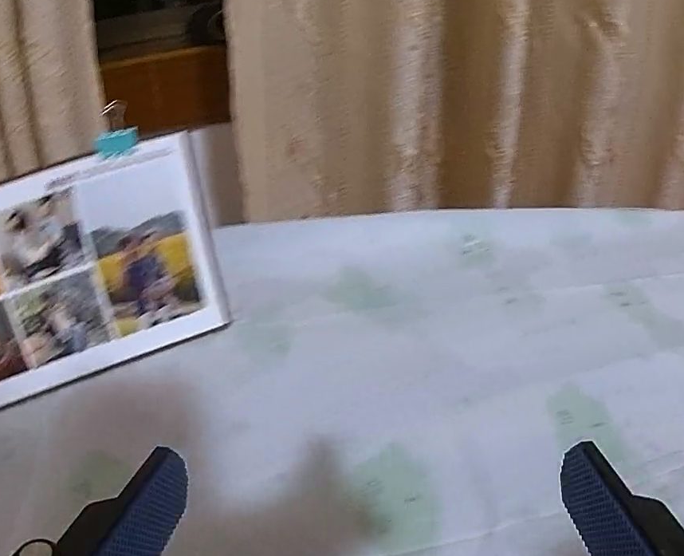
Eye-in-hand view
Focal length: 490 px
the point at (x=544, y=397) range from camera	28 centimetres
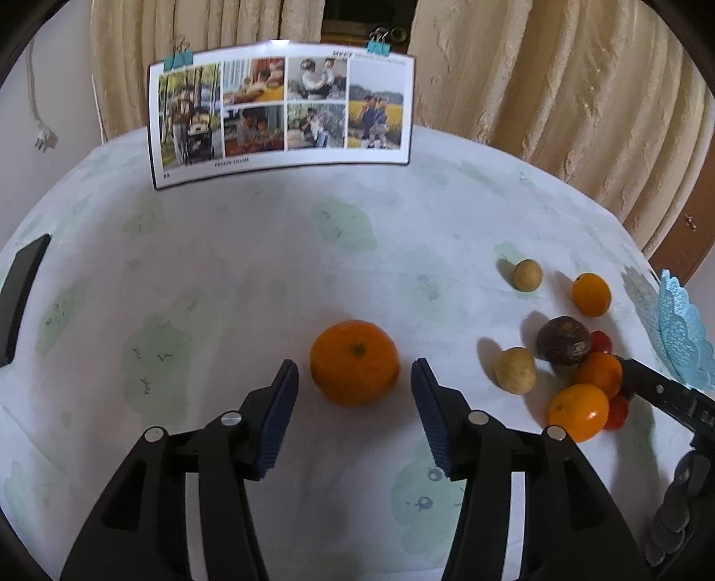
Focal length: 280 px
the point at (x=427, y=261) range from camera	19 centimetres
